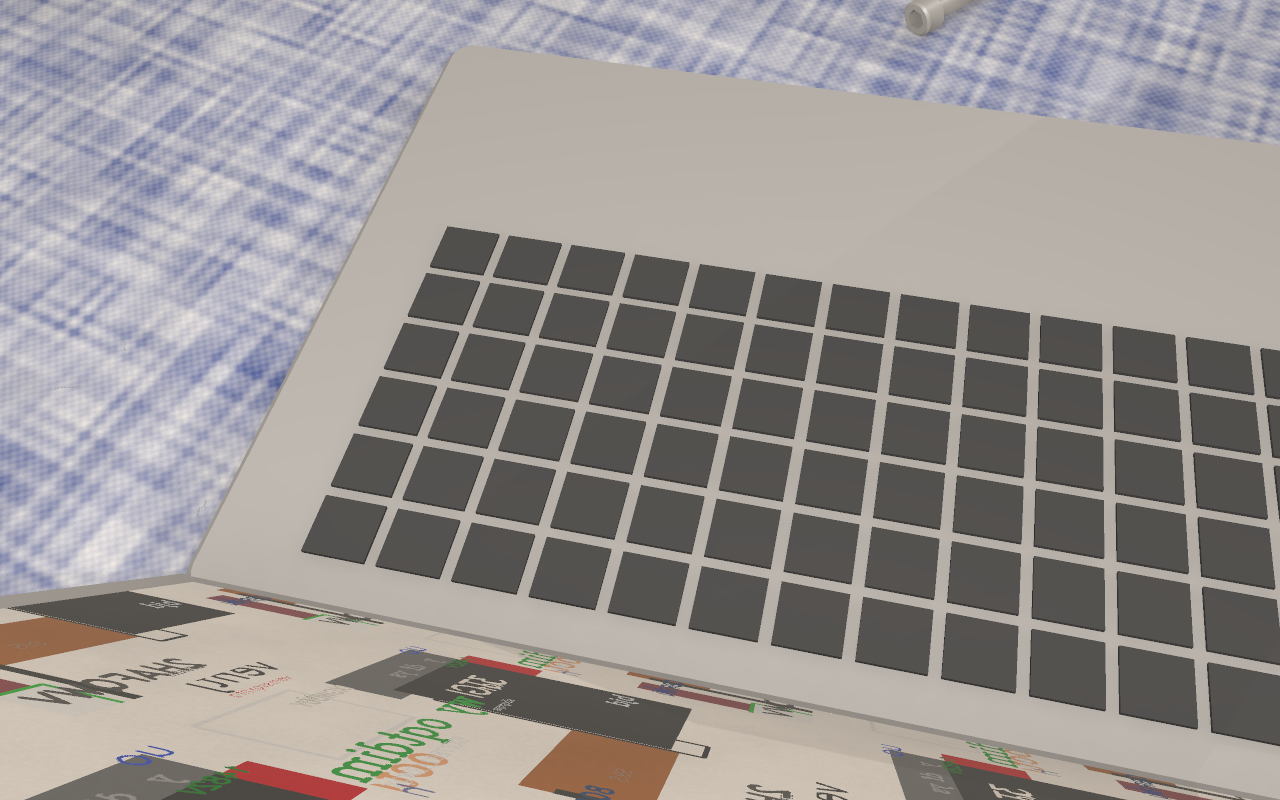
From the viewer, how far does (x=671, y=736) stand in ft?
0.638

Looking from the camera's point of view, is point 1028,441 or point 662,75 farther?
point 662,75

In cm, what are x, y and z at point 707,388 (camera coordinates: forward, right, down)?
(30.3, 1.8, -0.3)

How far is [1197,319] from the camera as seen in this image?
31.4 cm

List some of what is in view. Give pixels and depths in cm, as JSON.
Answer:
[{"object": "laptop", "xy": [727, 474], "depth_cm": 28.7}]

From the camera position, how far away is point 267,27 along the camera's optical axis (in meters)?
0.422

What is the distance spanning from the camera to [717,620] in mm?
263

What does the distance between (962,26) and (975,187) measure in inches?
3.81

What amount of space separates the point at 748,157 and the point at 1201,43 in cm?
17.6

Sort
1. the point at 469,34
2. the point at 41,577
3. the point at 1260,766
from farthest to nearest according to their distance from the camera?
the point at 469,34
the point at 41,577
the point at 1260,766

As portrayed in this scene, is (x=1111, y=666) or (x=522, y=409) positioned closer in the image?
(x=1111, y=666)

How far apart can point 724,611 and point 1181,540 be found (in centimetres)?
11.0

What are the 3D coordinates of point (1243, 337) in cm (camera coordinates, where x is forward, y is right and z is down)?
(31.0, 16.2, -1.7)

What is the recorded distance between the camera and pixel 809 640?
0.853 ft

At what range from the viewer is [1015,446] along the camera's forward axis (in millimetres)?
290

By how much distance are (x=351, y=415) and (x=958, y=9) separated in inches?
10.51

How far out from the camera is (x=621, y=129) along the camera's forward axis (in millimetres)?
366

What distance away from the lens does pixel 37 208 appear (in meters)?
0.368
